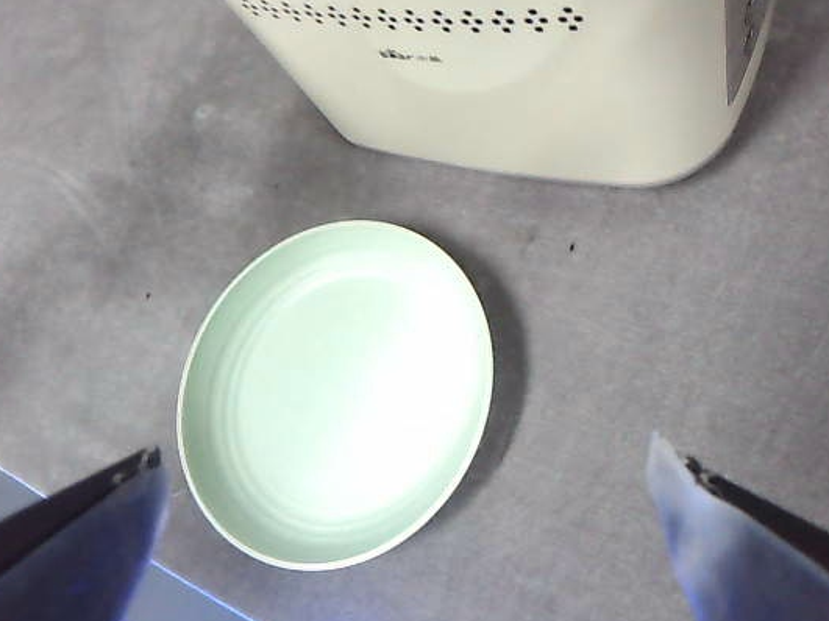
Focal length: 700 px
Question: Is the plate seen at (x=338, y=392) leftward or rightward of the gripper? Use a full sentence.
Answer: In this image, the plate seen at (x=338, y=392) sits on the gripper's left.

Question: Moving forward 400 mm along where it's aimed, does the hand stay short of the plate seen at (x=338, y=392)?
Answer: no

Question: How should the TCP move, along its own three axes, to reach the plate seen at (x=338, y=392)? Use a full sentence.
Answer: It's 45 mm left, 110 mm down and 255 mm forward in the gripper's frame.

